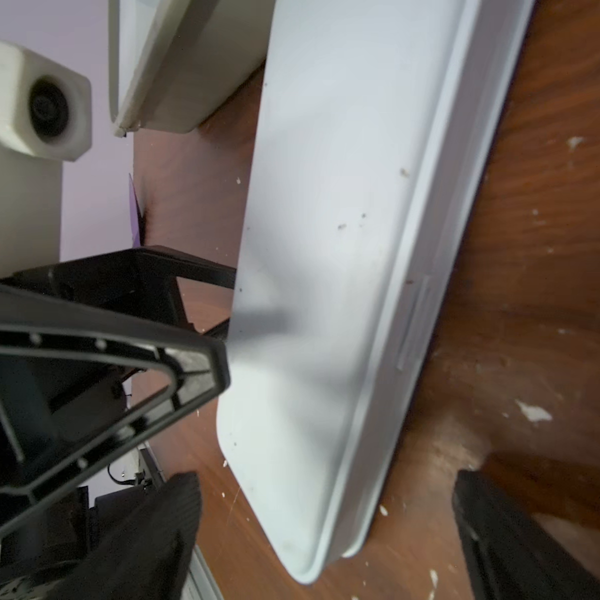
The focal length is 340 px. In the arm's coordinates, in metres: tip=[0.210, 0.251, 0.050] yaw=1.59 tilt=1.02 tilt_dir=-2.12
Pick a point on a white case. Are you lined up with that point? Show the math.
White case: at (383, 94)
Where the gripper would land if lowered vertically: (355, 476)
Offset right in the picture ≈ 0.021 m
Offset up in the picture ≈ 0.098 m
Picture right, in the arm's axes = (cos(yaw), sin(yaw)) = (cos(1.59), sin(1.59)) = (-0.019, 1.000)
Picture up, in the arm's axes = (-sin(yaw), cos(yaw)) = (-1.000, -0.019)
Move = offset right · picture right + offset up · picture up = 0.021 · (-0.019, 1.000) + 0.098 · (-1.000, -0.019) = (-0.098, 0.019) m
Target = tip + move = (0.210, 0.251) + (-0.098, 0.019) = (0.112, 0.270) m
Length of the move = √((-0.098)² + 0.019²) = 0.100 m
Lined up (within 0.02 m)? 0.100 ≥ 0.02, so no
